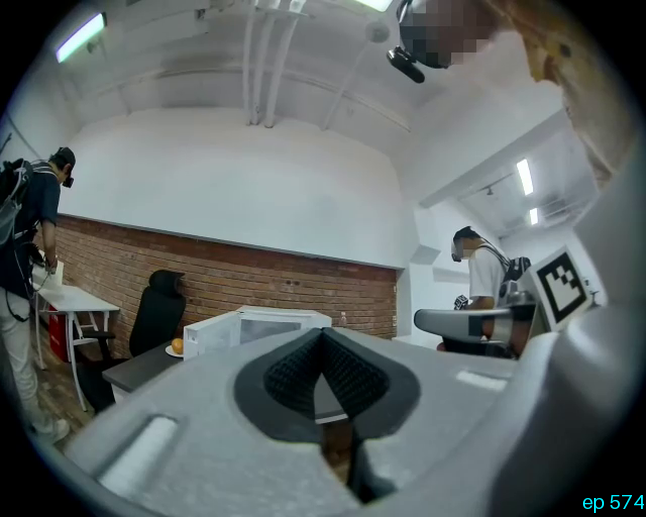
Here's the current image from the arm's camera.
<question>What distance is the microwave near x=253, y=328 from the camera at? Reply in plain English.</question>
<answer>From the lens, the microwave near x=253, y=328 is about 0.67 metres away.</answer>
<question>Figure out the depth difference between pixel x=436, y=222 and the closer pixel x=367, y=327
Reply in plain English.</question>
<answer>The depth of pixel x=436, y=222 minus the depth of pixel x=367, y=327 comes out to 0.55 metres.</answer>
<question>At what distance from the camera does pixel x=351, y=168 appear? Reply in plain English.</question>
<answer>Pixel x=351, y=168 is at a depth of 1.57 metres.</answer>
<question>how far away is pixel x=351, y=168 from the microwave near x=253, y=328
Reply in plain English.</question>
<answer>The distance separating the microwave near x=253, y=328 and pixel x=351, y=168 is roughly 1.74 metres.</answer>
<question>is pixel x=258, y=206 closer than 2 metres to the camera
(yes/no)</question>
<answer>yes</answer>
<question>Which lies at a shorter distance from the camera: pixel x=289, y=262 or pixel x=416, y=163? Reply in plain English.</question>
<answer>Looking at pixel x=289, y=262 and pixel x=416, y=163, the camera sits closer to pixel x=289, y=262.</answer>
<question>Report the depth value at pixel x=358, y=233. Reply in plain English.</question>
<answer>Looking through the camera, pixel x=358, y=233 is about 1.37 metres away.</answer>
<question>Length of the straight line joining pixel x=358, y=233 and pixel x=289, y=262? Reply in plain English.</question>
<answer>The distance from pixel x=358, y=233 to pixel x=289, y=262 is 0.67 metres.</answer>
